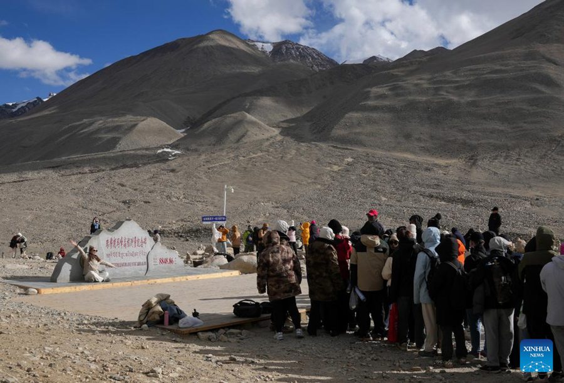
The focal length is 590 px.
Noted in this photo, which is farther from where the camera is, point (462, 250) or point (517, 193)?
point (517, 193)

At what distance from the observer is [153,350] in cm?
709

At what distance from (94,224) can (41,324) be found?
14.4 metres

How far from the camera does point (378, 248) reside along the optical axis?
8.26 m

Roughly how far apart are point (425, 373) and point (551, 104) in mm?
52425

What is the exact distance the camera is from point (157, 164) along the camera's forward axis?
48.1m

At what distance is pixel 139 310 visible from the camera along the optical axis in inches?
400

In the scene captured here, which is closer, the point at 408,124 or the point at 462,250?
the point at 462,250

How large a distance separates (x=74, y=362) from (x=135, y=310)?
4358 mm

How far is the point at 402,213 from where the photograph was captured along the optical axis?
3234 centimetres

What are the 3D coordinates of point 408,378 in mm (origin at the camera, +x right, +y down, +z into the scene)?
(1429, 2117, 6637)

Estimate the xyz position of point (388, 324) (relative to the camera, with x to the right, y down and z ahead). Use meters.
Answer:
(1.55, 1.94, 8.56)

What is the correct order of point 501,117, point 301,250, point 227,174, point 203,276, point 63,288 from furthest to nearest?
point 501,117 > point 227,174 > point 301,250 > point 203,276 > point 63,288

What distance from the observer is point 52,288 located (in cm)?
1237

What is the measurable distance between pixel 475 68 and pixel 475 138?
20402mm

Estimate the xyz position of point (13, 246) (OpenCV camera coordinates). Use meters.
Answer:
(-10.86, 2.22, 23.72)

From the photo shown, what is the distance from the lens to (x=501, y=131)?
50.3 meters

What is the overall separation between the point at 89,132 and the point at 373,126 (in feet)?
128

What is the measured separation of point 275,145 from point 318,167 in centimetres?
856

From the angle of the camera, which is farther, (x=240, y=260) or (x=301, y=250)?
(x=301, y=250)

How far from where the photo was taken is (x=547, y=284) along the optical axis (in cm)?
587

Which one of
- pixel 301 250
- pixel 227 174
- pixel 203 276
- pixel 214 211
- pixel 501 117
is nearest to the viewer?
pixel 203 276

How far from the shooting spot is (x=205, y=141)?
57.7 meters
